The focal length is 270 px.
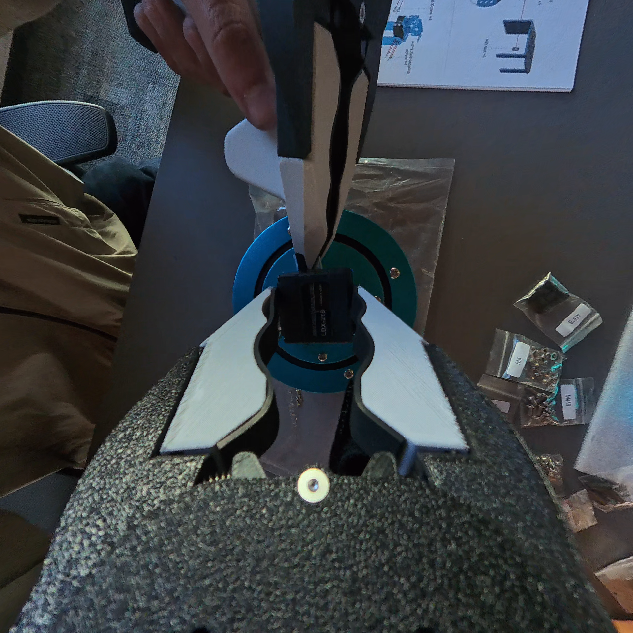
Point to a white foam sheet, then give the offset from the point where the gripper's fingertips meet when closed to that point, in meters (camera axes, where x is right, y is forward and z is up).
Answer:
[609, 411], offset (0.248, 0.071, -0.095)

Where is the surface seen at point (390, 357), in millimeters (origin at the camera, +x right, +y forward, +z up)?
(24, 87, -13)

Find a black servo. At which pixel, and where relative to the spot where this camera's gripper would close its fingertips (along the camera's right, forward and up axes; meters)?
(315,308), offset (0.000, -0.008, -0.011)

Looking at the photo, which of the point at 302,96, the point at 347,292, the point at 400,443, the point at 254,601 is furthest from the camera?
the point at 347,292

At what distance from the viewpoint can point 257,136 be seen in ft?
0.414

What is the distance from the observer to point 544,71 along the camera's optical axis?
21.5cm

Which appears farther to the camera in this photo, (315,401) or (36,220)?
(36,220)

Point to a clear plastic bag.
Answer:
(404, 192)

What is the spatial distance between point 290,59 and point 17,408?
0.403 meters

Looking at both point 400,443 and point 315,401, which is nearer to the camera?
point 400,443

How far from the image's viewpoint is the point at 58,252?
0.983 feet

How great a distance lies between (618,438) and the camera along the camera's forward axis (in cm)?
22.4

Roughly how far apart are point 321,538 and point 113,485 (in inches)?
1.74

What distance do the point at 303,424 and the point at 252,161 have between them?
8.68 inches

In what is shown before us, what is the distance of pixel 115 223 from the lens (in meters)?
0.414

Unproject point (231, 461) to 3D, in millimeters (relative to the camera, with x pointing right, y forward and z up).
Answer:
(-21, 65, -36)

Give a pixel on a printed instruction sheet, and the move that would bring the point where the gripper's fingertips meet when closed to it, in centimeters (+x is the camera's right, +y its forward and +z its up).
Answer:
[479,41], offset (13.5, 6.6, 21.1)

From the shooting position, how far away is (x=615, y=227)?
217mm

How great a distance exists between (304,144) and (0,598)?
39.2 centimetres

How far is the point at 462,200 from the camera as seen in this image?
22.9 cm

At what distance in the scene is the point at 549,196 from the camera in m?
0.221

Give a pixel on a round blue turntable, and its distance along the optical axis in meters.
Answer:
[373,246], 0.168 meters
